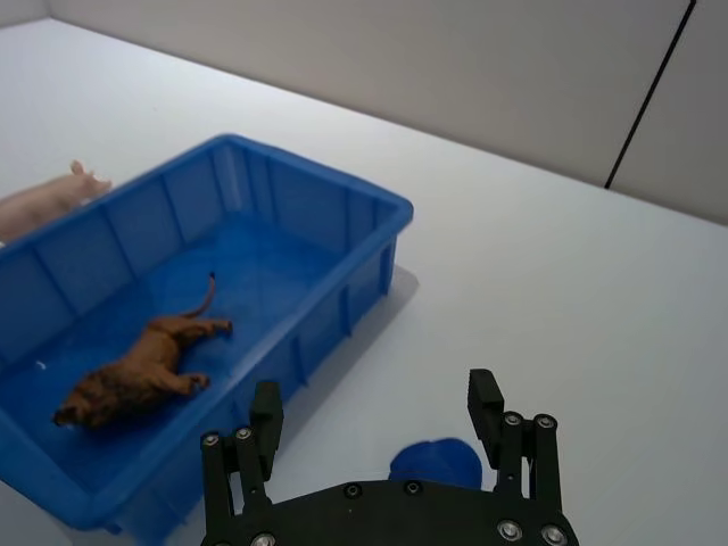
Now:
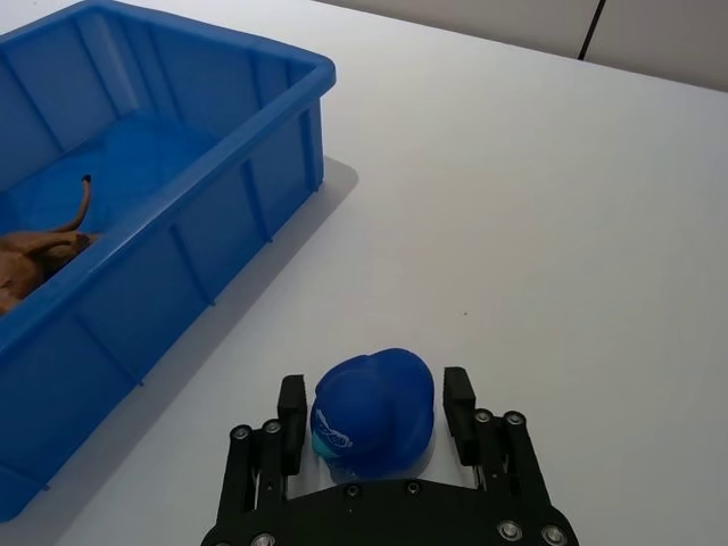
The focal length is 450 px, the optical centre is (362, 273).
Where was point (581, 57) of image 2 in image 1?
[607, 185]
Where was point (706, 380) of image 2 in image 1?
[702, 488]
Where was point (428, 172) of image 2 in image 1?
[475, 284]
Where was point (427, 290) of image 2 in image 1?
hidden
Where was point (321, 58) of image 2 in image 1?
[403, 201]
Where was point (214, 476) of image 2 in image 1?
hidden
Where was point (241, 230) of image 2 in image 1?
[332, 329]
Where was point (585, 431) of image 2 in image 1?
[598, 520]
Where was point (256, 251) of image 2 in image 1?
[338, 344]
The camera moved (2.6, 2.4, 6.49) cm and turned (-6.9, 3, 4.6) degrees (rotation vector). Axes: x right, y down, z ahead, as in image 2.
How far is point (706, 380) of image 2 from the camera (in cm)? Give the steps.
In image 1: (702, 488)
Lens distortion: small
With the camera's turn undone = (702, 488) rotated by (6.9, -3, -4.6) degrees = (665, 394)
Shift in x = 665 - 706 = -41 px
Pixels from centre = 665 - 362 = 303 px
Depth = (focal length × move right - pixels from centre × move ahead) / shift = (450 × 2.6 - 303 × 6.49) / (-41) = (1170 - 1966.47) / (-41) = -796.47 / (-41) = 19.4 cm
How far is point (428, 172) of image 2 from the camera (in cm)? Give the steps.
In image 1: (475, 284)
Lens distortion: small
With the camera's turn undone = (475, 284) rotated by (6.9, -3, -4.6) degrees = (449, 222)
Shift in y = 222 - 172 = 50 px
Pixels from centre = 222 - 273 = -51 px
Depth = (focal length × move down - pixels from centre × move ahead) / shift = (450 × 2.4 - (-51) × 6.49) / 50 = (1080 - (-330.99)) / 50 = 1410.99 / 50 = 28.2 cm
